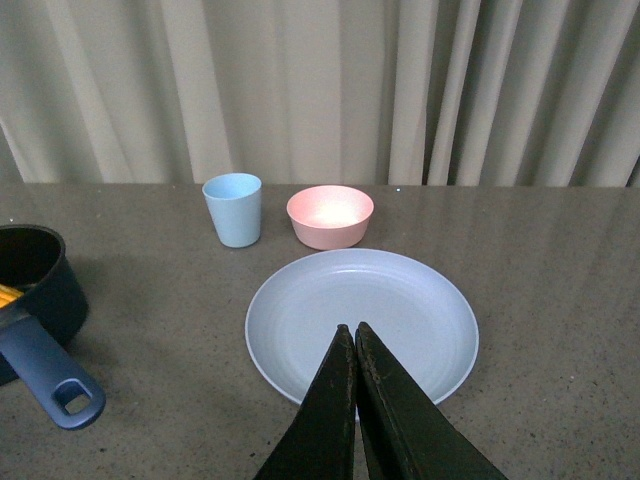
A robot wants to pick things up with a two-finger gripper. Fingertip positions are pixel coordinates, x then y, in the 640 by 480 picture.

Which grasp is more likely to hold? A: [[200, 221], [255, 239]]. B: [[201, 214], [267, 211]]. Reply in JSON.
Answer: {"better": "B", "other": "slips"}

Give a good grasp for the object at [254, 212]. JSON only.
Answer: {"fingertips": [[201, 219], [268, 211]]}

